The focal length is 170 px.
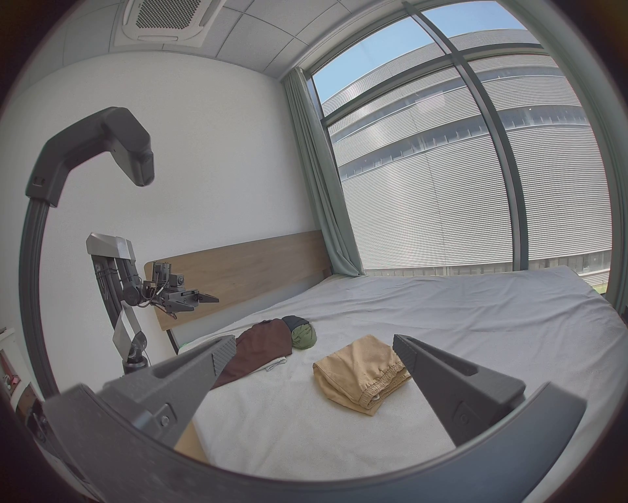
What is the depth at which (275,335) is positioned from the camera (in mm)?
693

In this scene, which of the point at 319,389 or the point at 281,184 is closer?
the point at 319,389

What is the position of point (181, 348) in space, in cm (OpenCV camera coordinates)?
(-72.0, 52.8, 70.3)

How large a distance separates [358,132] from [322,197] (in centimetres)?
72.2

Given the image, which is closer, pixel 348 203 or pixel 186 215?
pixel 186 215

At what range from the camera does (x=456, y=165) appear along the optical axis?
3.012ft

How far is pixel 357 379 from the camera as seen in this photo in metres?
0.37

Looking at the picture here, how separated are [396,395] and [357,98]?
2.04 m

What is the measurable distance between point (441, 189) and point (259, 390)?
156.1cm

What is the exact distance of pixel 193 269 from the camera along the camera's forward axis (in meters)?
0.89

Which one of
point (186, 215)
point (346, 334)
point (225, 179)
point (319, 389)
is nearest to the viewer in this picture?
point (319, 389)

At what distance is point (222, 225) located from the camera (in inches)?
42.53

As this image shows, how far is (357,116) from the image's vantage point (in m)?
1.33

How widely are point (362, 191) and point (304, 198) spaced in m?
0.57

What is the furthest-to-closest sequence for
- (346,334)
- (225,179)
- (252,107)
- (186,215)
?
(252,107) > (225,179) > (186,215) > (346,334)

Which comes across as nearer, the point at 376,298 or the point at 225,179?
the point at 376,298

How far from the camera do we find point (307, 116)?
58.23 inches

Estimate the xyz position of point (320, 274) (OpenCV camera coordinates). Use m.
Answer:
(0.075, 0.218, 1.639)

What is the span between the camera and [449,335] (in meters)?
0.47

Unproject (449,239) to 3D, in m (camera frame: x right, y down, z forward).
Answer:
(1.023, -0.091, 1.061)

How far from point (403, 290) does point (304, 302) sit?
657mm

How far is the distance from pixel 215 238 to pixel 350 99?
1.78 m

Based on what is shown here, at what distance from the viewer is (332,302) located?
3.390ft
